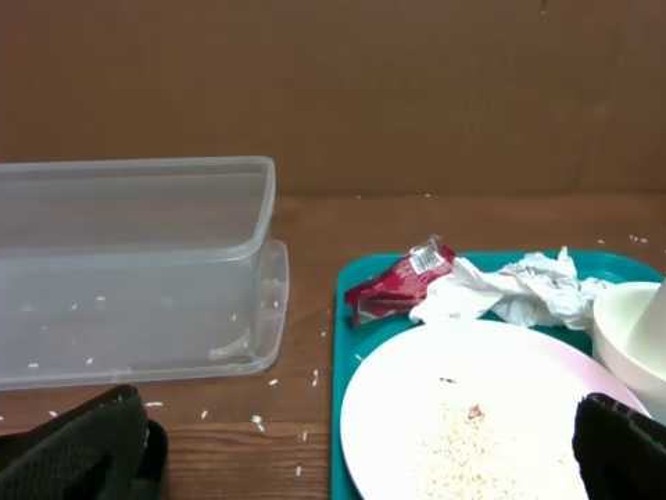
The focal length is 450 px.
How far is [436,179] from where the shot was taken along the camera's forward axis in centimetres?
60.9

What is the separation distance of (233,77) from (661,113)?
0.549 m

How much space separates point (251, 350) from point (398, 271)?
14.1 cm

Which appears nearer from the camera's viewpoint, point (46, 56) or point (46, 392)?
point (46, 392)

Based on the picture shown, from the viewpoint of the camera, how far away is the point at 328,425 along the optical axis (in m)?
0.293

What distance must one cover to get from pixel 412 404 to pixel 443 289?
0.348ft

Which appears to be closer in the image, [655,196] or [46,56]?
[46,56]

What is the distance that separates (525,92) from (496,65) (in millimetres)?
52

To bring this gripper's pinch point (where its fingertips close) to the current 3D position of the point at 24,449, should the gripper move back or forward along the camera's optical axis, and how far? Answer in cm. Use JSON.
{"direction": "back", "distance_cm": 2.7}

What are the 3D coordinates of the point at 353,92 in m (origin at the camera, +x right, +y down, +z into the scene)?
(0.025, -0.194, 0.554)

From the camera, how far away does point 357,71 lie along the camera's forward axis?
54.2 centimetres

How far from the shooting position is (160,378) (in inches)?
13.05

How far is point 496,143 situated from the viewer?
58.2 cm

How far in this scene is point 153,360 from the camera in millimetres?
335

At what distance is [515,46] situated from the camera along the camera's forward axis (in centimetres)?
52.2

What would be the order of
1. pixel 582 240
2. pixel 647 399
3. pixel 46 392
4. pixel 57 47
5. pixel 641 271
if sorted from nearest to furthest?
pixel 647 399, pixel 46 392, pixel 641 271, pixel 582 240, pixel 57 47

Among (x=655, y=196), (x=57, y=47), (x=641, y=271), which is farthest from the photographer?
(x=655, y=196)

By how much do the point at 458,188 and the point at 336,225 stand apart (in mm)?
193

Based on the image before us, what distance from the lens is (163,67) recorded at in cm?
54.5

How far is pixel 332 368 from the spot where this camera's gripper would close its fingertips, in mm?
247

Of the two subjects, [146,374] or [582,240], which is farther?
[582,240]

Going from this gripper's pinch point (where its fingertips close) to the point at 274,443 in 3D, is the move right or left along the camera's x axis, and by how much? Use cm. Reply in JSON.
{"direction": "left", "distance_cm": 4.2}

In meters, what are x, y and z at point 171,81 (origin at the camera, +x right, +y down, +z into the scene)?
(-0.193, -0.202, 0.553)

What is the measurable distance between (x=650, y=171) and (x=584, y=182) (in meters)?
0.092

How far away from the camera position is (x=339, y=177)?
61.2 cm

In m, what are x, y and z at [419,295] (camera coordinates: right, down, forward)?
(0.071, 0.037, 0.366)

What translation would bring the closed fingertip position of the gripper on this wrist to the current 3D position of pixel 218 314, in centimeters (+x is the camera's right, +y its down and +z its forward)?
(-8.2, 1.0, 21.7)
